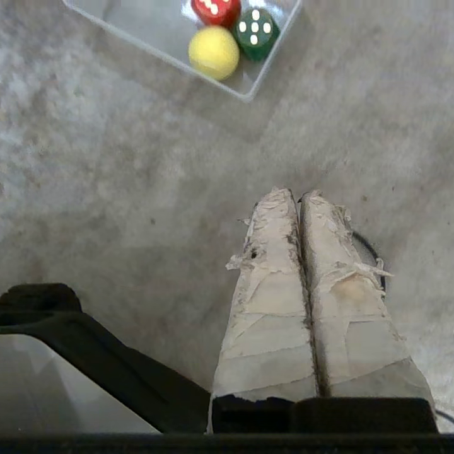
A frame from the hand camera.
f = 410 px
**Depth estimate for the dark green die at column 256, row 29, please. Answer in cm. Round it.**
51 centimeters.

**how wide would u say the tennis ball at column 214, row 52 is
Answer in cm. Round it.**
6 centimeters.

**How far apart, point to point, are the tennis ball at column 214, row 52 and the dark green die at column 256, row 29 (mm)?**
61 millimeters.

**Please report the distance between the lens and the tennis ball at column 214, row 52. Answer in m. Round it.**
0.50 meters.

